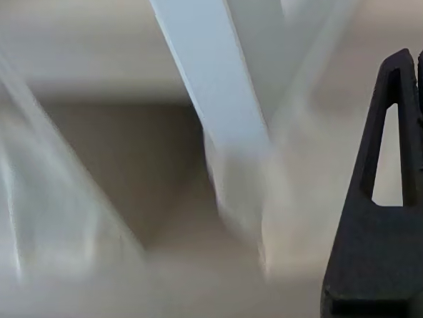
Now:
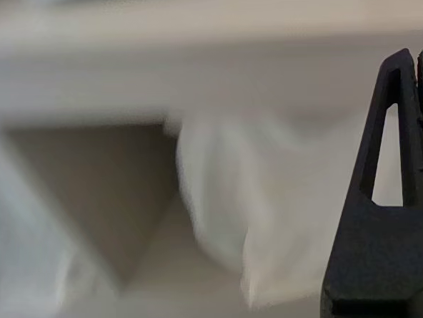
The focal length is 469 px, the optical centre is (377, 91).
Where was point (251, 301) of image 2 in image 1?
[268, 269]
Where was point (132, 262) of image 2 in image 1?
[155, 228]
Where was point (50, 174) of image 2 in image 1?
[84, 140]
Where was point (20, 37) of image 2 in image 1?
[65, 11]
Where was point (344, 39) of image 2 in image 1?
[372, 27]
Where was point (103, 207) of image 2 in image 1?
[131, 174]
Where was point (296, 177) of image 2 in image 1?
[315, 156]
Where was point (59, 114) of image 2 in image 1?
[97, 85]
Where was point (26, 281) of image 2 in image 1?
[57, 239]
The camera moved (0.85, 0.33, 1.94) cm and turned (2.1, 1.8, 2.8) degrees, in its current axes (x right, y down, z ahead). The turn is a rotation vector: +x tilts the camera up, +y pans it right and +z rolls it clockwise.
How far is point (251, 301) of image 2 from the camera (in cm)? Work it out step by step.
In image 1: (268, 269)
Lens distortion: small
With the camera's turn undone = (268, 269) rotated by (-2.1, -1.8, -2.8) degrees = (260, 296)
Shift in x = 260 − 251 = 9 px, too small to triangulate
Estimated depth ≈ 73.6 cm
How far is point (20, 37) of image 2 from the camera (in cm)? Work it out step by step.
In image 1: (65, 11)
Lens distortion: small
With the camera's turn undone = (65, 11) rotated by (-2.1, -1.8, -2.8) degrees = (42, 43)
Shift in x = 42 − 20 = 22 px
Pixels from centre = 42 − 377 = -335 px
Depth = (focal length × move right − pixels from centre × move ahead) ÷ shift = (469 × 0.85 − (-335) × 1.94) ÷ 22 = (398.65 − (-649.9)) ÷ 22 = 1048.55 ÷ 22 = 47.7 cm
